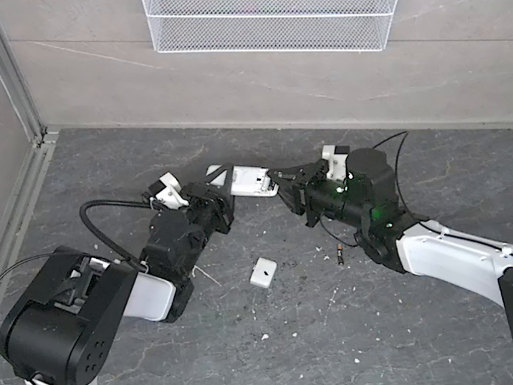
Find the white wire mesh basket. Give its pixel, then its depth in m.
(193, 14), 1.014 m
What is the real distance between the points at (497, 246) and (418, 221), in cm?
13.4
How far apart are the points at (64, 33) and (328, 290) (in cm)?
73.8
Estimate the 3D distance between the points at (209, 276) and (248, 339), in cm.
14.4
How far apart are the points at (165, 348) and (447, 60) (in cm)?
81.1
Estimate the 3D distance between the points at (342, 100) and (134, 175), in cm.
50.2
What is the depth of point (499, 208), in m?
1.087
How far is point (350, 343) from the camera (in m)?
0.905
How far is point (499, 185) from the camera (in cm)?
113.3
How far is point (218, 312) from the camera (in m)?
0.938
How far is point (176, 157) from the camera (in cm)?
118.1
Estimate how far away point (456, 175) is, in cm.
114.7
